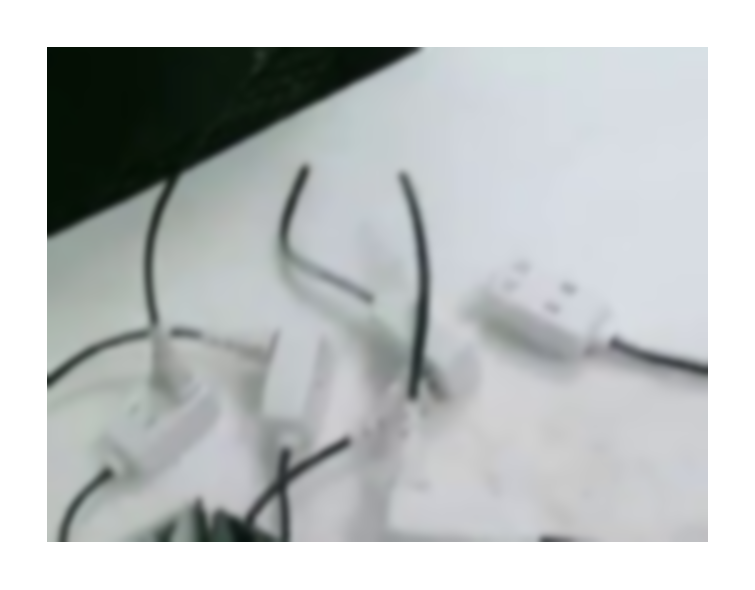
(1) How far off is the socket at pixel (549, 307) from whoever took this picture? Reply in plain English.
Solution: From the viewpoint of this photo, the socket at pixel (549, 307) is 44.1 cm away.
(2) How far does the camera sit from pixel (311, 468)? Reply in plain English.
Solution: Pixel (311, 468) is at a depth of 43.8 cm.
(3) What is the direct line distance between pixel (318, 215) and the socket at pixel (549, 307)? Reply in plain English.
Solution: The 3D distance between pixel (318, 215) and the socket at pixel (549, 307) comes to 14.3 cm.
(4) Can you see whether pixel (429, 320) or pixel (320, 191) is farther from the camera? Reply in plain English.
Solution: When pixel (429, 320) and pixel (320, 191) are compared by camera distance, the farther is pixel (320, 191).
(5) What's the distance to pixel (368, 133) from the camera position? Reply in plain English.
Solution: The photo places pixel (368, 133) at a depth of 56.0 cm.
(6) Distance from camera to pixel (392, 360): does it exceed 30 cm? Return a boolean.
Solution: true
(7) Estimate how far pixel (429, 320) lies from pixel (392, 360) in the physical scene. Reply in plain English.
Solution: As the crow flies, pixel (392, 360) to pixel (429, 320) is 3.6 cm.
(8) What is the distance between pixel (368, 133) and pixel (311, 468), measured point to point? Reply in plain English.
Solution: In the real scene, pixel (368, 133) and pixel (311, 468) are separated by 20.2 cm, point to point.
